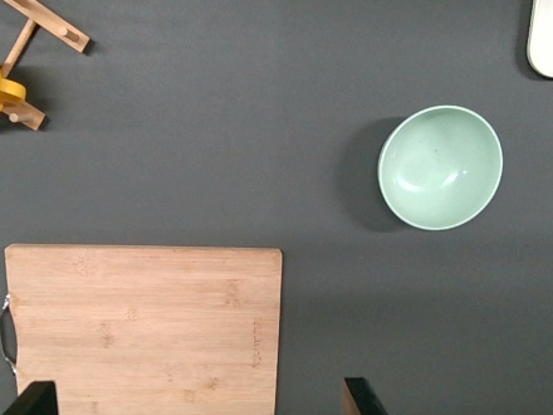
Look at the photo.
**What depth would a depth sensor at the camera report for the spot at pixel (523, 410)? Round it.**
Roughly 67 cm from the viewpoint.

**How far away from the viewer does the spot at pixel (460, 50) sit? Round it.**
Somewhere near 58 cm.

**Looking at this photo, what's the depth of the spot at pixel (338, 204)? Round it.**
It's 59 cm away.

**Checking: how far is the spot at pixel (332, 117) from my camera right now? Round it.**
Its depth is about 58 cm.

**I need to know if the spot at pixel (303, 239) is closer than 30 cm to the camera. Yes or no?**
no

**What's the distance from my viewpoint to the spot at pixel (77, 37)? Round it.**
It's roughly 51 cm from the lens.

